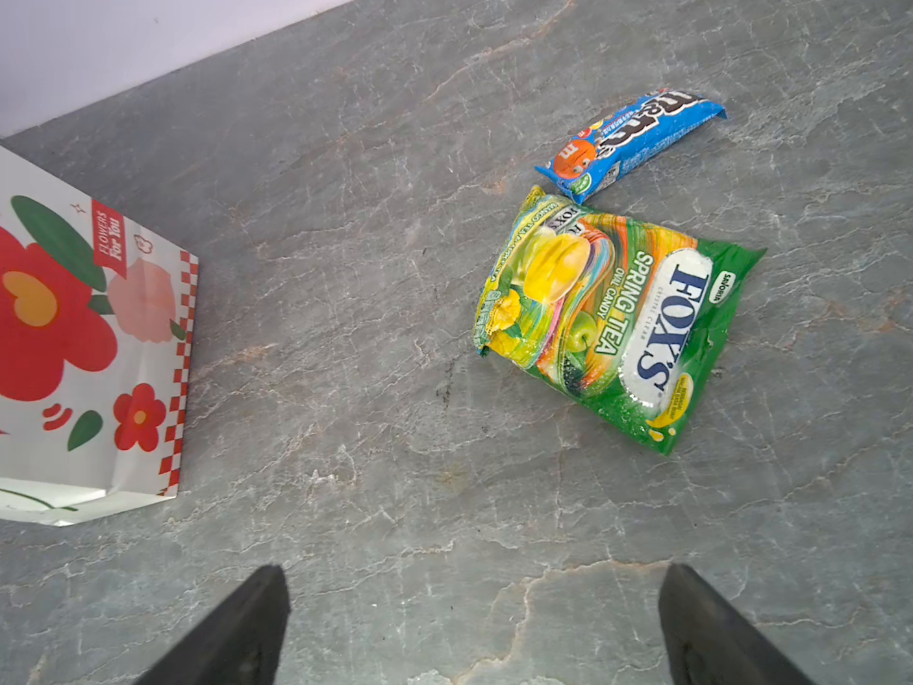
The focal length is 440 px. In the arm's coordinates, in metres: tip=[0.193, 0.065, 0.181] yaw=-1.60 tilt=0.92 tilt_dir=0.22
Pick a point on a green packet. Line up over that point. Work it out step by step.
Green packet: pixel (610, 296)
Going straight down, the gripper lands at: (560, 563)
Offset right in the picture: about 0.045 m
Offset up in the picture: about 0.133 m
Picture right, in the arm's axes = (cos(yaw), sin(yaw)) = (cos(-1.60), sin(-1.60)) = (-0.029, -1.000)
Picture up, in the arm's axes = (-sin(yaw), cos(yaw)) = (1.000, -0.029)
Move = offset right * picture right + offset up * picture up = 0.045 * (-0.029, -1.000) + 0.133 * (1.000, -0.029) = (0.132, -0.049) m
Goal = tip + move = (0.193, 0.065) + (0.132, -0.049) = (0.325, 0.016) m
Distance to move = sqrt(0.132^2 + (-0.049)^2) = 0.141 m
Already lined up (within 0.02 m)? 0.141 >= 0.02, so no
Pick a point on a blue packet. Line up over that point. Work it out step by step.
Blue packet: pixel (632, 134)
Going straight down, the gripper lands at: (560, 563)
Offset right in the picture: about 0.072 m
Offset up in the picture: about 0.242 m
Picture right, in the arm's axes = (cos(yaw), sin(yaw)) = (cos(-1.60), sin(-1.60)) = (-0.029, -1.000)
Picture up, in the arm's axes = (-sin(yaw), cos(yaw)) = (1.000, -0.029)
Move = offset right * picture right + offset up * picture up = 0.072 * (-0.029, -1.000) + 0.242 * (1.000, -0.029) = (0.240, -0.079) m
Goal = tip + move = (0.193, 0.065) + (0.240, -0.079) = (0.433, -0.014) m
Distance to move = sqrt(0.240^2 + (-0.079)^2) = 0.253 m
Already lined up (within 0.02 m)? 0.253 >= 0.02, so no
